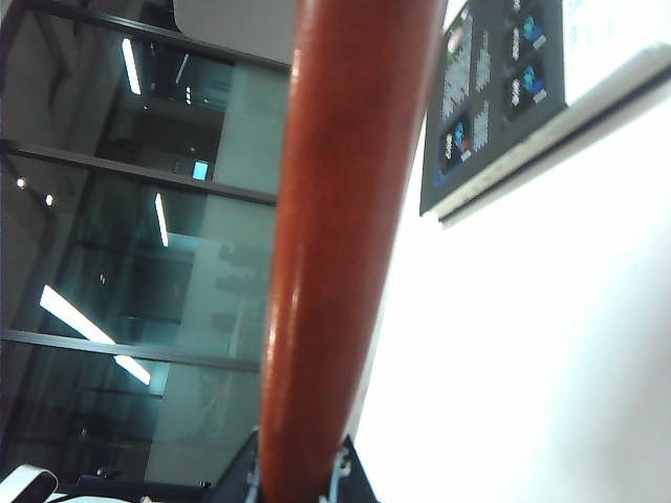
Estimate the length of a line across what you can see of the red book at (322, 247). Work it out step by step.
Physical size ≈ 1.8 cm
Endpoints: (275, 242), (390, 255)
Size in the image = √((390 - 275)² + (255 - 242)²) = 116 px
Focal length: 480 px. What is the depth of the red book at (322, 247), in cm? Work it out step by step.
Depth = focal length × physical size / size in the image = 480 × 1.8 / 116 = 7.4 cm
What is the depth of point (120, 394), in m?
2.83
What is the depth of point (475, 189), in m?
0.36
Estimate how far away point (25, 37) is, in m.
3.19
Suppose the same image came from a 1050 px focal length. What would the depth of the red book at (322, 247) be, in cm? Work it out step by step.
Depth = focal length × physical size / size in the image = 1050 × 1.8 / 116 = 16.3 cm
